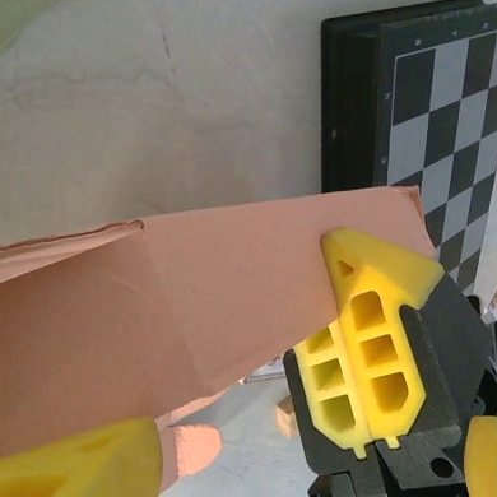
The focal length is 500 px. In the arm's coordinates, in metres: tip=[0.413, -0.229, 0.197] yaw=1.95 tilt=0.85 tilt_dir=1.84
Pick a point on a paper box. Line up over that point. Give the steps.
Paper box: pixel (45, 340)
Going straight down, the gripper lands at: (230, 383)
Error right in the picture ≈ -0.024 m
Error up in the picture ≈ 0.013 m
Picture right, in the arm's axes = (cos(yaw), sin(yaw)) = (cos(1.95), sin(1.95)) = (-0.370, 0.929)
Picture up, in the arm's axes = (-sin(yaw), cos(yaw)) = (-0.929, -0.370)
Move = error right × picture right + error up × picture up = -0.024 × (-0.370, 0.929) + 0.013 × (-0.929, -0.370) = (-0.003, -0.027) m
New position = tip + move = (0.413, -0.229) + (-0.003, -0.027) = (0.410, -0.256) m
Distance to move = √((-0.003)² + (-0.027)²) = 0.027 m
Already lined up (within 0.02 m)? 0.027 ≥ 0.02, so no
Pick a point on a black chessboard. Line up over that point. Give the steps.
Black chessboard: pixel (416, 77)
Going straight down, the gripper lands at: (230, 383)
Error right in the picture ≈ 0.230 m
Error up in the picture ≈ 0.015 m
Picture right, in the arm's axes = (cos(yaw), sin(yaw)) = (cos(1.95), sin(1.95)) = (-0.370, 0.929)
Picture up, in the arm's axes = (-sin(yaw), cos(yaw)) = (-0.929, -0.370)
Move = error right × picture right + error up × picture up = 0.230 × (-0.370, 0.929) + 0.015 × (-0.929, -0.370) = (-0.099, 0.208) m
New position = tip + move = (0.413, -0.229) + (-0.099, 0.208) = (0.314, -0.021) m
Distance to move = √((-0.099)² + 0.208²) = 0.230 m
Already lined up (within 0.02 m)? 0.230 ≥ 0.02, so no
